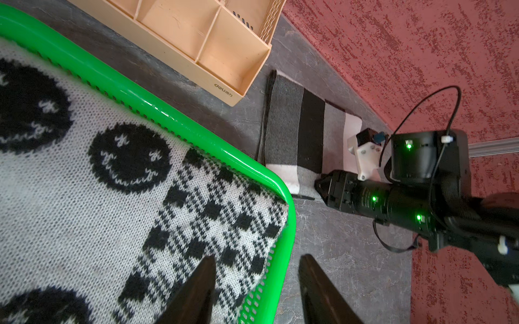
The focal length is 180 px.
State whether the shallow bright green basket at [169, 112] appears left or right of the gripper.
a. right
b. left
b
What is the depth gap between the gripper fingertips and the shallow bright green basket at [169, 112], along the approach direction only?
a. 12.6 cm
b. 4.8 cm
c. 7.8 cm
a
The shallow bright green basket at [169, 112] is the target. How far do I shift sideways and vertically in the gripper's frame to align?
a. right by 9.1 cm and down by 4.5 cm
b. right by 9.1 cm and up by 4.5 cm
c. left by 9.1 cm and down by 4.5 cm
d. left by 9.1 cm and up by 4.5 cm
d
